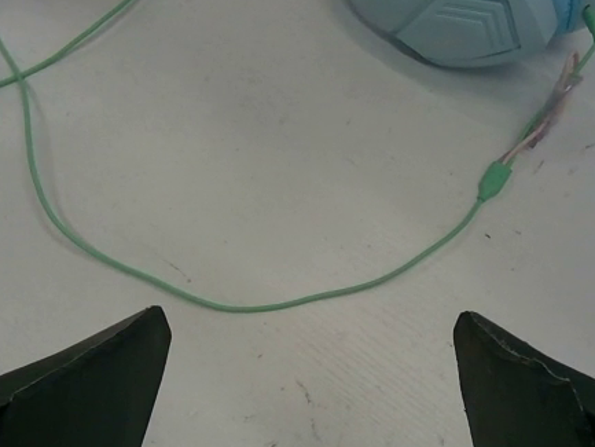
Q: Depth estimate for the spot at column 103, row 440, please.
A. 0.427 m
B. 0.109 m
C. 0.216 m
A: B
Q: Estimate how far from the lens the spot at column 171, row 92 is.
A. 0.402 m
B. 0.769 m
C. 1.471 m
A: A
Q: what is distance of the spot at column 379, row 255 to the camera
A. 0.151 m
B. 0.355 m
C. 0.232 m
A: B
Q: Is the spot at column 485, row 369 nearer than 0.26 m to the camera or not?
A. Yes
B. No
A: A
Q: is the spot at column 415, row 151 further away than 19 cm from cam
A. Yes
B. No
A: A
